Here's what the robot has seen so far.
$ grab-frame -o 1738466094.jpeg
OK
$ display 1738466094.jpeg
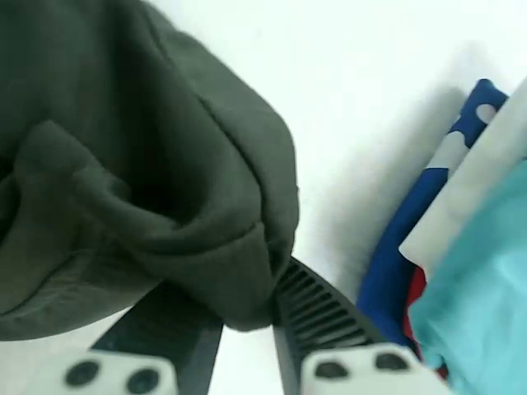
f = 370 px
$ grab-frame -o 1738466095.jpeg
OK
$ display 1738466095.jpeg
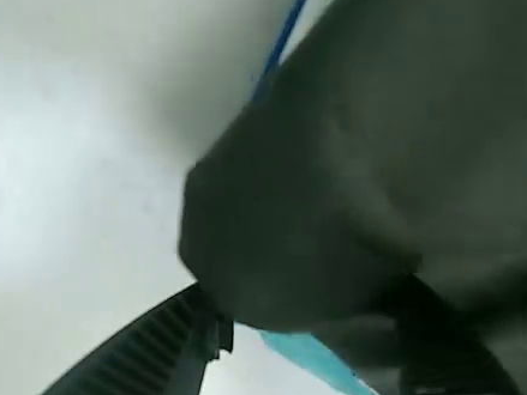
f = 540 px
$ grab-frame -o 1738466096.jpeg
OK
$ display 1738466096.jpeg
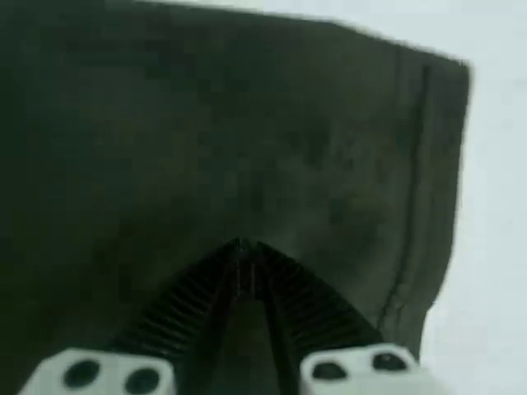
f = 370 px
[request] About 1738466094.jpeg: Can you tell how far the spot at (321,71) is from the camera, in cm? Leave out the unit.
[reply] 19.0
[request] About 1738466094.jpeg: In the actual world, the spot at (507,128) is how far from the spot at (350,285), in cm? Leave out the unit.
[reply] 10.3
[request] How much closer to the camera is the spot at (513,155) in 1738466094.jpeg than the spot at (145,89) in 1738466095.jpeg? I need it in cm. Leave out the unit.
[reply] 2.5
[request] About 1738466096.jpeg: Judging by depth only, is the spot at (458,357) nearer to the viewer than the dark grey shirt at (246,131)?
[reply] Nope
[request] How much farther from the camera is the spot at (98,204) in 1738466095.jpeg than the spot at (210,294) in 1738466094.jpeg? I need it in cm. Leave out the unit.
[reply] 8.3
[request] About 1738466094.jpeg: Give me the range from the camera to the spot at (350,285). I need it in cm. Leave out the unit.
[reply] 19.4
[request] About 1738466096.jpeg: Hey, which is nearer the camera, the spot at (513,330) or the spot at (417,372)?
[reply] spot at (417,372)
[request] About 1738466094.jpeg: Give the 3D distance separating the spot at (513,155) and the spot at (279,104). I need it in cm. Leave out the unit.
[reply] 10.6
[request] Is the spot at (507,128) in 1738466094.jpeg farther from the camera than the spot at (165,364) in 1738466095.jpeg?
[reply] Yep
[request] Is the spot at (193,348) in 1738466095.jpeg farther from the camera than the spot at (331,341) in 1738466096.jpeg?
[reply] Yep
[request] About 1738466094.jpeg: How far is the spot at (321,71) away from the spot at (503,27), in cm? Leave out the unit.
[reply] 11.0
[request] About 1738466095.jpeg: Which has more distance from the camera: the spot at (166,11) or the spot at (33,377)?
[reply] spot at (33,377)
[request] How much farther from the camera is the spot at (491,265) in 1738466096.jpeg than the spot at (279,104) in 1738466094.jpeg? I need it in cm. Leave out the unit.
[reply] 4.1
